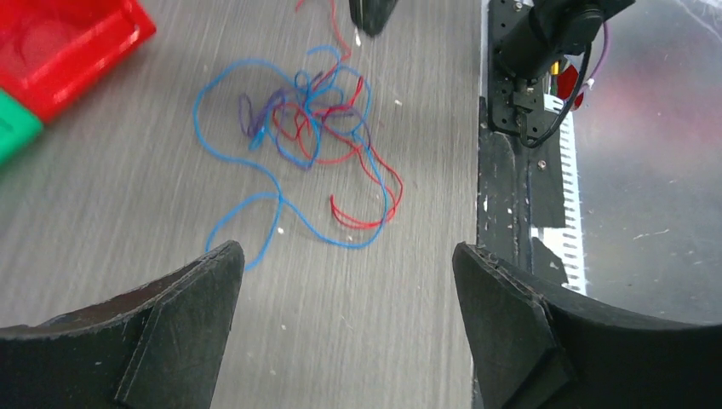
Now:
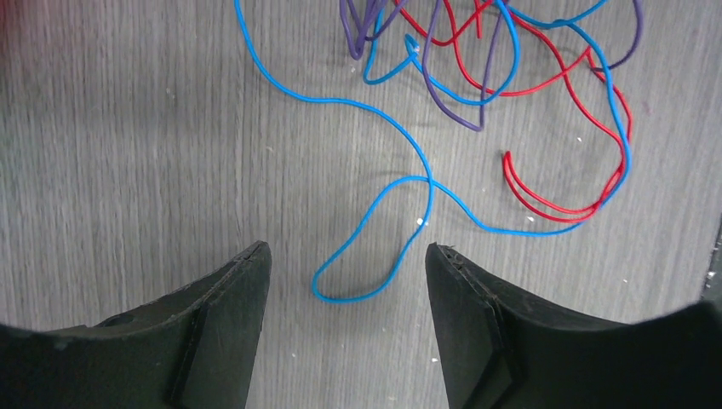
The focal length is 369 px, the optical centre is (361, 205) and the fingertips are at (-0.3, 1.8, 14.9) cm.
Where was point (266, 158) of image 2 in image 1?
[193, 184]
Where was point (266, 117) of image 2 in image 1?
[198, 164]
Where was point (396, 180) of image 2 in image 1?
[267, 205]
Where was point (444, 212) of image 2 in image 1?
[294, 227]
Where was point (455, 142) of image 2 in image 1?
[303, 190]
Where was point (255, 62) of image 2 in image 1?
[198, 137]
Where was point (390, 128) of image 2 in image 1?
[266, 177]
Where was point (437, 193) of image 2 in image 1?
[292, 215]
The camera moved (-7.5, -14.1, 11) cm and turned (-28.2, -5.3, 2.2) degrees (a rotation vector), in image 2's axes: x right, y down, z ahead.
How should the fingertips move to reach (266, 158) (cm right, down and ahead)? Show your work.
In image 1: (193, 184)
Lens distortion: small
Corrected for the turn = (193, 184) rotated by (28.2, 5.3, -2.2) degrees = (206, -8)
Shift in y = -8 - 158 = -166 px
Pixels from centre = -8 - 205 = -213 px
Depth = (focal length * move down - pixels from centre * move ahead) / shift = (369 * (-14.1) - (-213) * 11) / (-166) = (-5202.9 - (-2343)) / (-166) = -2859.9 / (-166) = 17.2 cm
Right of the camera = (x - centre x) * depth / focal length = (266 - 361) * 17.2 / 369 = -4.4 cm
Down from the camera = (y - centre y) * depth / focal length = (158 - 205) * 17.2 / 369 = -2.2 cm
Offset = (right, down, depth) - fingertips = (-4.4, -2.2, 17.2) - (-0.3, 1.8, 14.9) = (-4.1, -4.0, 2.3) cm
Between the fingers? no
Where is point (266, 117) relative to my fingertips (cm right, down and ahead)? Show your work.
In image 1: (198, 164)
Lens distortion: small
Corrected for the turn = (198, 164) rotated by (28.2, 5.3, -2.2) degrees = (205, -35)
Shift in y = -35 - 117 = -152 px
Pixels from centre = -35 - 205 = -240 px
Depth = (focal length * move down - pixels from centre * move ahead) / shift = (369 * (-14.1) - (-240) * 11) / (-152) = (-5202.9 - (-2640)) / (-152) = -2562.9 / (-152) = 16.9 cm
Right of the camera = (x - centre x) * depth / focal length = (266 - 361) * 16.9 / 369 = -4.4 cm
Down from the camera = (y - centre y) * depth / focal length = (117 - 205) * 16.9 / 369 = -4.0 cm
Offset = (right, down, depth) - fingertips = (-4.4, -4.0, 16.9) - (-0.3, 1.8, 14.9) = (-4.1, -5.8, 2.0) cm
Between the fingers? no
